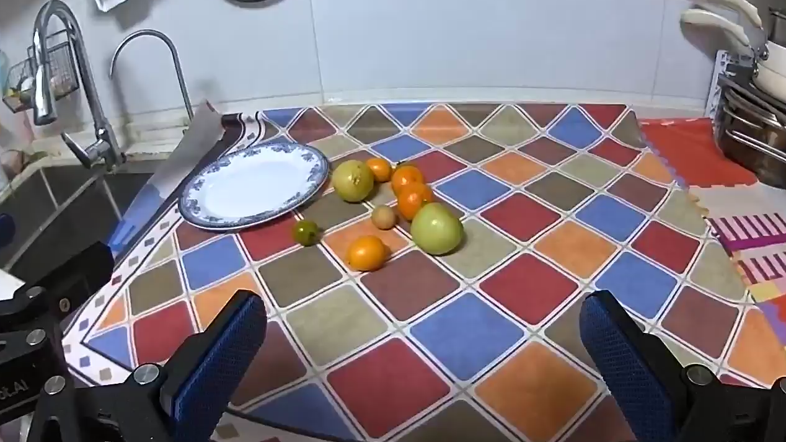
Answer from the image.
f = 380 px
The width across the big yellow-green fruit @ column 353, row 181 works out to 4.7 centimeters.
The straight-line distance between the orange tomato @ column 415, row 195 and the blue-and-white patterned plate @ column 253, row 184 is 25.1 centimeters.
